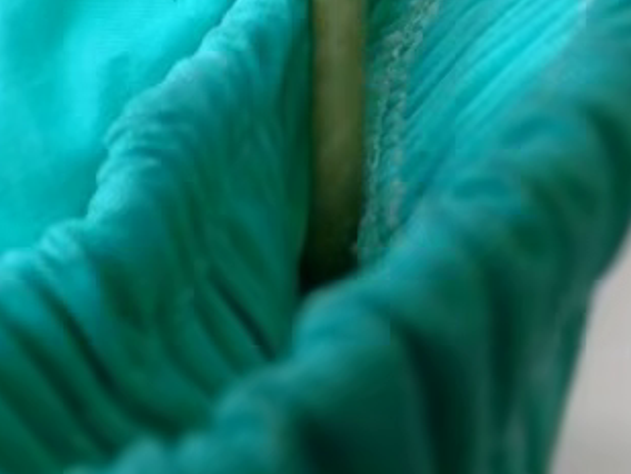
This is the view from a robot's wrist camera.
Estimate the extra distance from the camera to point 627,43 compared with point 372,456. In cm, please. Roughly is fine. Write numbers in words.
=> Three centimetres
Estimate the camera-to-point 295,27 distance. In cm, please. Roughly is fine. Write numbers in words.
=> Eight centimetres
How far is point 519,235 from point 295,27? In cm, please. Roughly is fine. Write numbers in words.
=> Three centimetres
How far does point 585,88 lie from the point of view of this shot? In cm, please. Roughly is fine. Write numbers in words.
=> Nine centimetres
